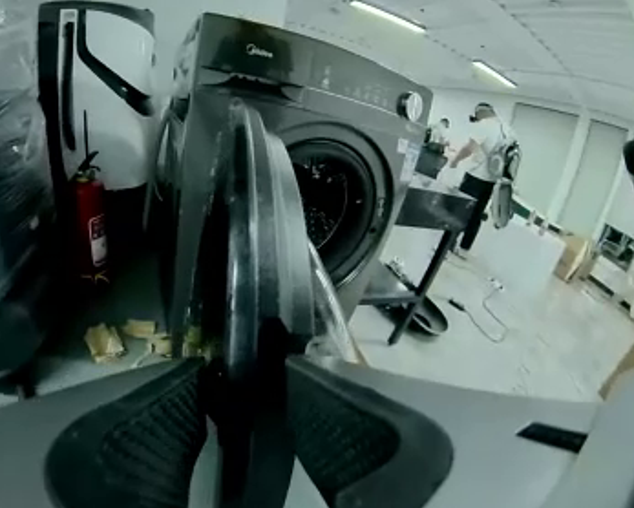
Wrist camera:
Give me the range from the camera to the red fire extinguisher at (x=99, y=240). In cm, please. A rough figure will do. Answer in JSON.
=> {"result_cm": 71}
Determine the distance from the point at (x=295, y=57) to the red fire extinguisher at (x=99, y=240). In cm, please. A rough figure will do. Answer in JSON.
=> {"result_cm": 79}
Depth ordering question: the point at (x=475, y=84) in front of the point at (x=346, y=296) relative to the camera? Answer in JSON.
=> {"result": false}
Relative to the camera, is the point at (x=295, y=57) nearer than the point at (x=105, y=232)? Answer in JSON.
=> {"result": true}
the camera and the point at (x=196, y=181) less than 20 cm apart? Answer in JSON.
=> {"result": false}
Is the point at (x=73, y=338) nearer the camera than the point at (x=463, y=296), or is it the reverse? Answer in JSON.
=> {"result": "point at (x=73, y=338)"}
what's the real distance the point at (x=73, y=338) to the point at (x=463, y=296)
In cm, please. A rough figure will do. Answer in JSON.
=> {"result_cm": 250}
